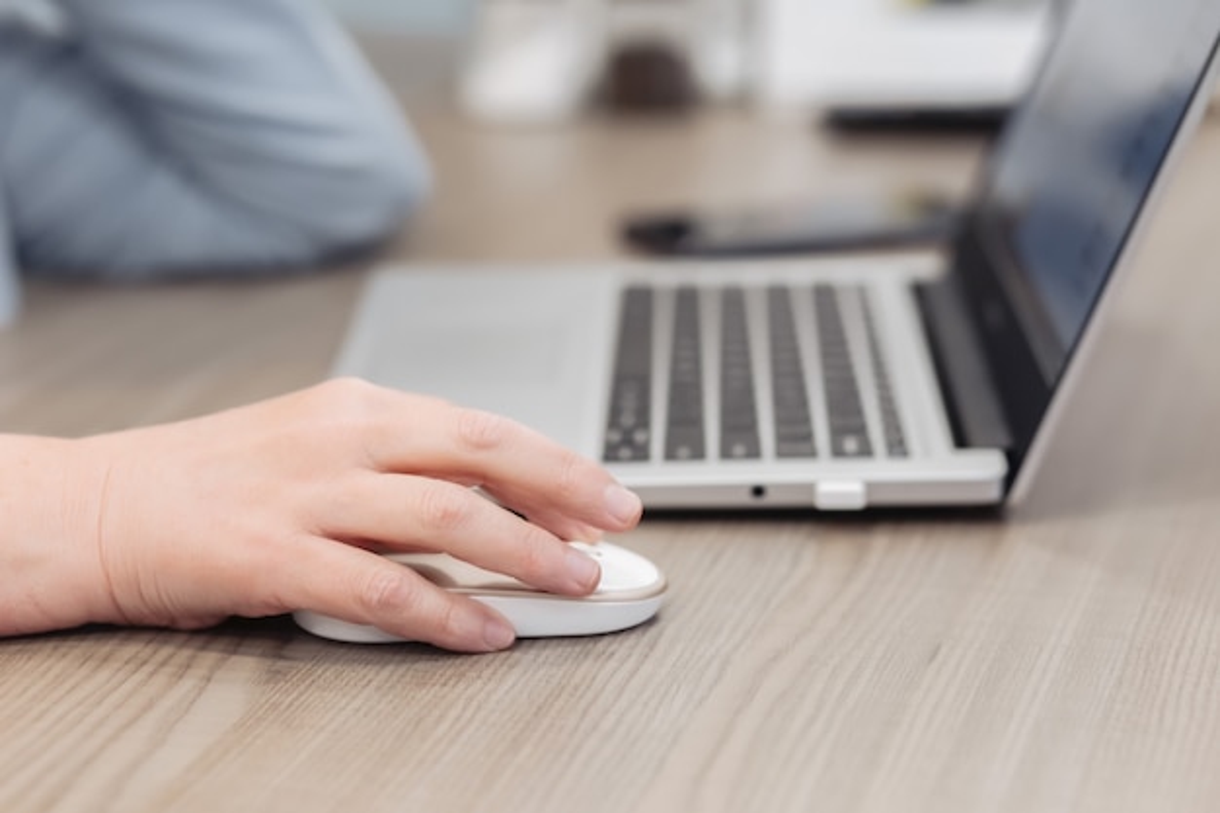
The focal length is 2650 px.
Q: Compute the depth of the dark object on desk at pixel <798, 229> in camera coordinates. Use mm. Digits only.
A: 1170
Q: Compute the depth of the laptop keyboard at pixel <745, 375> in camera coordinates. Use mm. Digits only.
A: 921
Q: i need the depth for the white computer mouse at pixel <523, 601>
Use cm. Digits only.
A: 76.6
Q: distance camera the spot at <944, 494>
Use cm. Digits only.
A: 84.0
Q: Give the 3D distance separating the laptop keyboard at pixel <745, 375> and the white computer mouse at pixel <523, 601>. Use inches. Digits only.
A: 7.2
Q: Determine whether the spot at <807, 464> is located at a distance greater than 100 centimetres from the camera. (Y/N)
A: N
